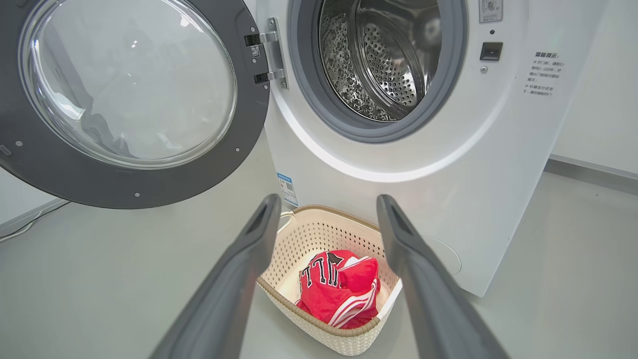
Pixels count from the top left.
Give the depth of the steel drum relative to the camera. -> 791 millimetres
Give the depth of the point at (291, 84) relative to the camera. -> 553 millimetres
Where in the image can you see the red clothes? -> (341, 288)
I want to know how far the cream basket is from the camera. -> 624 millimetres
